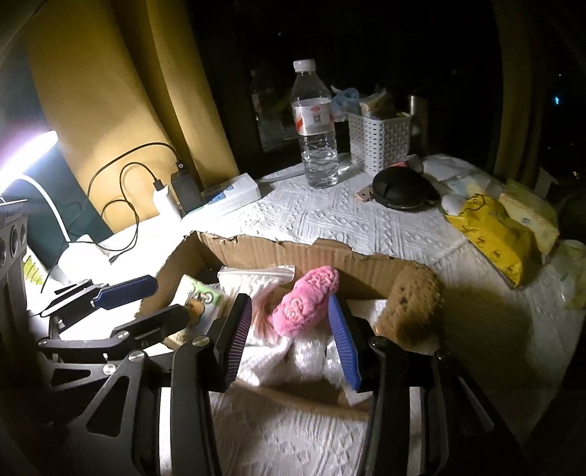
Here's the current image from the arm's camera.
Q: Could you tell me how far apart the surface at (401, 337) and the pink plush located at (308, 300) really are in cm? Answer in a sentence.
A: The distance of the surface at (401, 337) from the pink plush located at (308, 300) is about 7.9 centimetres.
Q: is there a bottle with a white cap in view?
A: Yes, at the back.
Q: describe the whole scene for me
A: A black gripper with blue-lined fingers reaches over a cardboard box holding a bumpy pink object and several wrapped items. The box sits on a white patterned cloth, with a plastic bottle, a white basket, a black mouse-like object and yellow packaging around it. Behind are yellow curtains and a dark window, and a bright lamp is on at the left.
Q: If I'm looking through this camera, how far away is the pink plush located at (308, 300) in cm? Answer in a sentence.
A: From the viewpoint of this photo, the pink plush located at (308, 300) is 17.6 centimetres away.
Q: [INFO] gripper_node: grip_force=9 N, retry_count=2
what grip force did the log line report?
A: The log reports a grip force of 9 N.
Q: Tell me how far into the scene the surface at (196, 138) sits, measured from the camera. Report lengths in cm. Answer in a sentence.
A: The camera's distance to the surface at (196, 138) comes out to 32.4 centimetres.
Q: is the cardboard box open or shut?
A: The box is open at the top.
